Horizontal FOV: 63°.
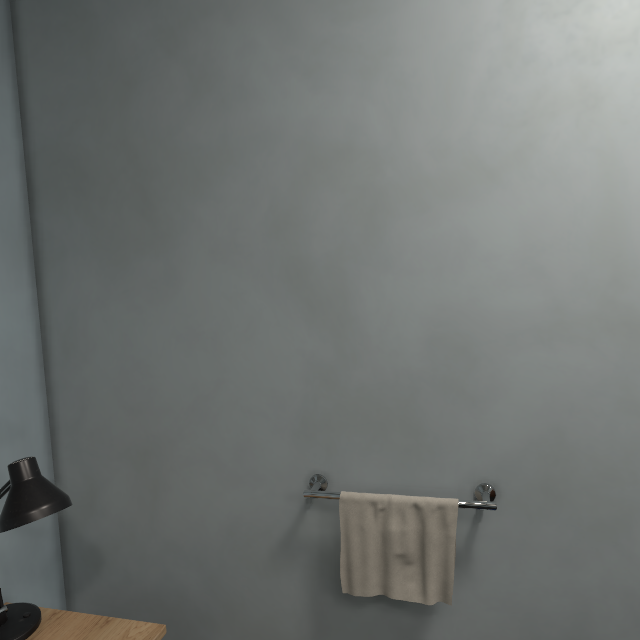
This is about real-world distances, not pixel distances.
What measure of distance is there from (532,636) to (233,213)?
123.9cm

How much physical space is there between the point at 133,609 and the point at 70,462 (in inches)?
18.09

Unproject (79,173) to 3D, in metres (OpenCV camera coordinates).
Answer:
(-0.646, -0.393, 1.388)

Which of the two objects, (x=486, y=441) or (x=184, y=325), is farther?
(x=184, y=325)

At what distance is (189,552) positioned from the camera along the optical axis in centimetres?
142.1

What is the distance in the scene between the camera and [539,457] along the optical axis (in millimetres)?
1169

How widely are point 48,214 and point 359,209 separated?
868 millimetres

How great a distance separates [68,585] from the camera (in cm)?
153.5

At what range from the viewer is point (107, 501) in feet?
4.825

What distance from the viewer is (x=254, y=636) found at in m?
1.396

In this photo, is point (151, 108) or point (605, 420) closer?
point (605, 420)

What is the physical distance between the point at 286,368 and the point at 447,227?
51.5 centimetres

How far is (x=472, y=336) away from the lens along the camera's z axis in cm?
117.9

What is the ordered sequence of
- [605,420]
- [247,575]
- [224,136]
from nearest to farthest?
1. [605,420]
2. [224,136]
3. [247,575]

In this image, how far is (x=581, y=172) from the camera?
1091 mm

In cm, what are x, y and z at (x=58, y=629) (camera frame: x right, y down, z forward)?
(-61.1, 72.4, 120.9)

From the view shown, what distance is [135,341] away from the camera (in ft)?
4.583

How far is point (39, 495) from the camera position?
1.027m

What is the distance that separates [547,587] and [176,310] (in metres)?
1.119

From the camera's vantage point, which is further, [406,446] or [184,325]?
[184,325]

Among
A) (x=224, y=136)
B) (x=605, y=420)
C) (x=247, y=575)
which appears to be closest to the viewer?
(x=605, y=420)

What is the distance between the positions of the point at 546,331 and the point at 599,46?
596 mm

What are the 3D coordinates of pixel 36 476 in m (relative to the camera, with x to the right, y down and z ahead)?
(-0.580, 0.320, 1.057)
